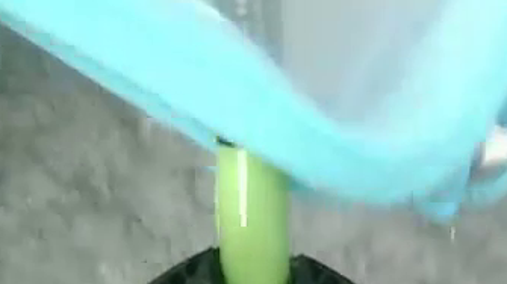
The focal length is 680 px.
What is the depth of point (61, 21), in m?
0.11
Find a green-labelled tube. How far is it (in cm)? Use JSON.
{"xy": [250, 192], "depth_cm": 11.8}
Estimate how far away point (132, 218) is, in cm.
22.3
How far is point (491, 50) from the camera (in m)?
0.12
